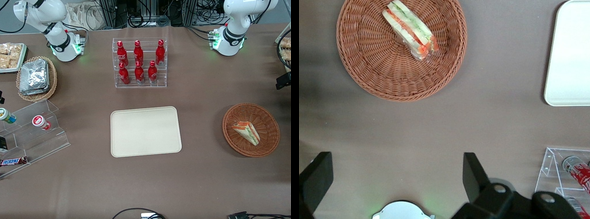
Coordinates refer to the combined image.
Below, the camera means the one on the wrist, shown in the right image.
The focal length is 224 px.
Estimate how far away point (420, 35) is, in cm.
43.2
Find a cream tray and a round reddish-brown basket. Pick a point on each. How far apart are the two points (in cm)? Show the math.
Cream tray: at (575, 52), depth: about 55.0 cm
Round reddish-brown basket: at (369, 58), depth: about 55.4 cm
Difference across the image: about 51.5 cm
Depth difference = 55.4 - 55.0 = 0.4 cm
Distance = sqrt(difference across the image^2 + depth difference^2) = sqrt(51.5^2 + 0.4^2) = 51.5 cm
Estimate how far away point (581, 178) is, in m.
0.58
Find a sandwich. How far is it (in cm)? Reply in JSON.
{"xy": [410, 28], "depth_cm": 44.5}
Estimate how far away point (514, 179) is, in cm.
66.6
